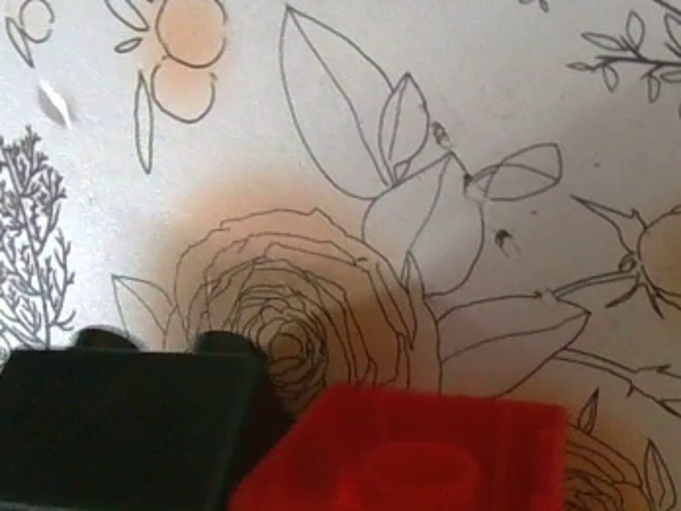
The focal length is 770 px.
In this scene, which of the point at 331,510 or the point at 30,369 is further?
the point at 30,369

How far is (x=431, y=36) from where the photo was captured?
0.300ft

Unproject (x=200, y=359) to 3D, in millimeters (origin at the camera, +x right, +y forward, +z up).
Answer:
(-17, 96, -13)

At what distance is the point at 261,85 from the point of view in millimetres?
100

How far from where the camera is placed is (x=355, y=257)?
10.0 cm

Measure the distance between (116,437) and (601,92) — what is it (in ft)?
0.227

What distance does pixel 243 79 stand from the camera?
10.1cm

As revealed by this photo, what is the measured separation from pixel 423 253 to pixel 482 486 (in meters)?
0.029

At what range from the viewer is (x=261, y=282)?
0.106 m

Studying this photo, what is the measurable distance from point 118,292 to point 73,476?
3.2cm

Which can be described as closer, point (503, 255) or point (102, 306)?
point (503, 255)

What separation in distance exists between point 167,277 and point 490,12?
0.186 ft

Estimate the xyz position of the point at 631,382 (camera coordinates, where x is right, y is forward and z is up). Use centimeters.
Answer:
(3.6, 9.1, -1.6)

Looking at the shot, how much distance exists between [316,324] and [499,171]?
3.2cm

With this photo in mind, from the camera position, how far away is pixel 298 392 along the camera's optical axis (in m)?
0.107

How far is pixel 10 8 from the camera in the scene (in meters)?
0.111

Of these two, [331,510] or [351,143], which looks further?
[351,143]

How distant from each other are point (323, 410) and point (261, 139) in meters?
0.036

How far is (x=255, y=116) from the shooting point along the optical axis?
0.332ft

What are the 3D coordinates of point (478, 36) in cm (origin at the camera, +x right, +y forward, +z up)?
(1.6, 9.0, 2.6)

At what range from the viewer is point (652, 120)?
0.084 meters
